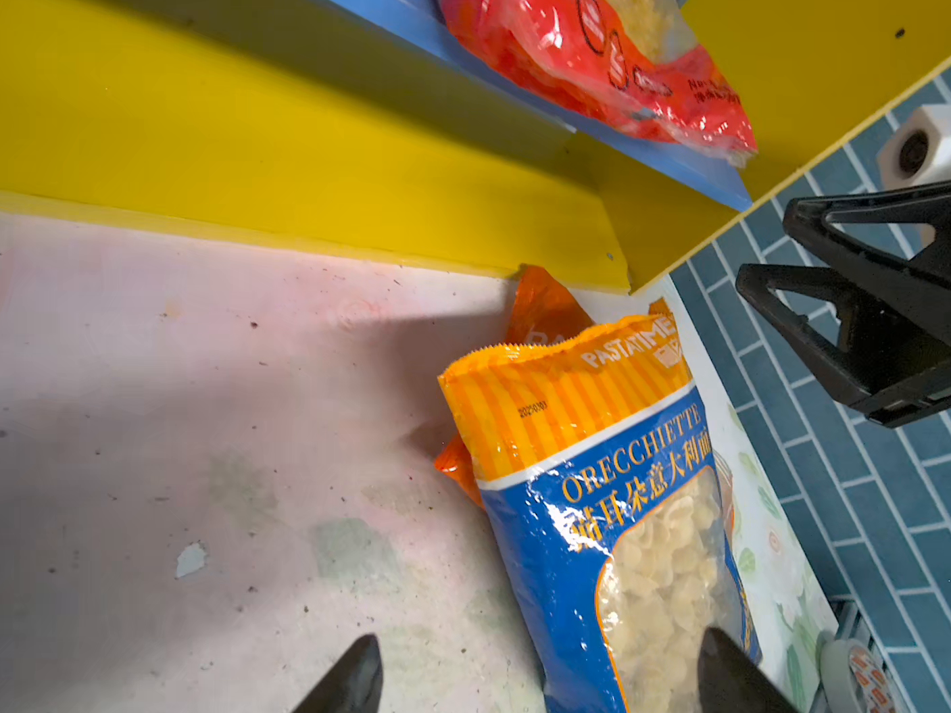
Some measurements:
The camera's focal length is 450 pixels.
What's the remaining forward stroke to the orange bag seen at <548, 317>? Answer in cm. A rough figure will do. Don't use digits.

Twenty-five centimetres

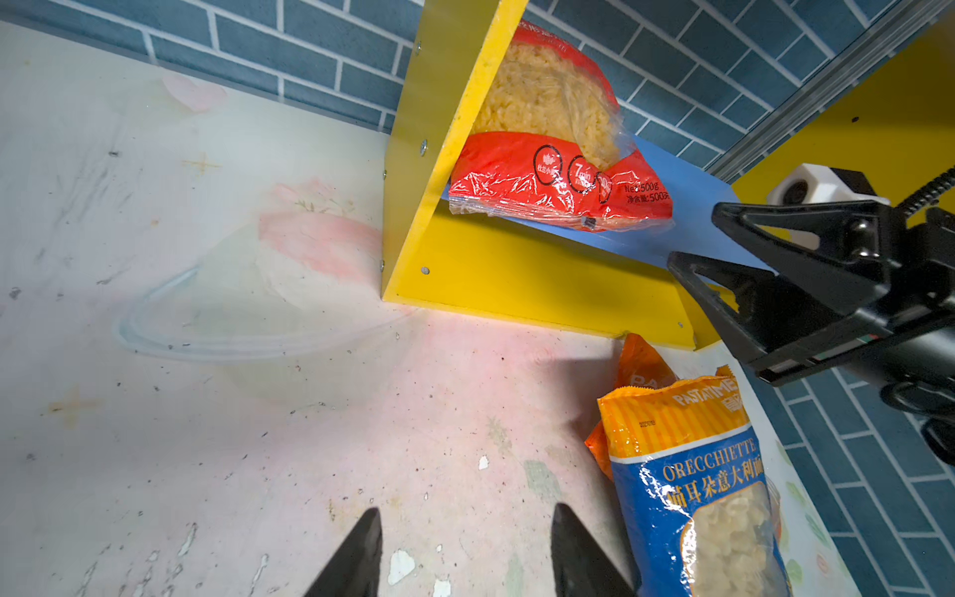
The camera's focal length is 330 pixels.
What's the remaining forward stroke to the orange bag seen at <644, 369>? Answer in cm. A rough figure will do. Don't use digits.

Twenty-seven centimetres

